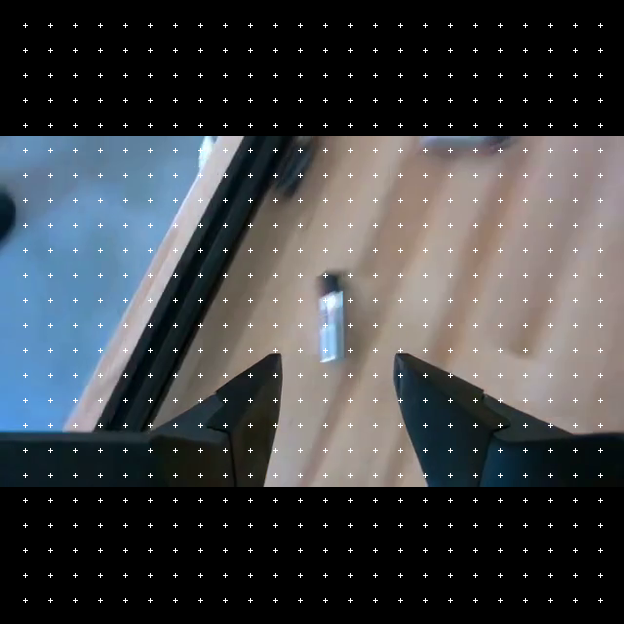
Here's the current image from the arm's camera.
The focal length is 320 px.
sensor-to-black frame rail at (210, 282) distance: 171 millimetres
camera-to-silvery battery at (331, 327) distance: 180 millimetres
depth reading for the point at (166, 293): 166 millimetres
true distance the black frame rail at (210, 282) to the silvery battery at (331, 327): 72 millimetres
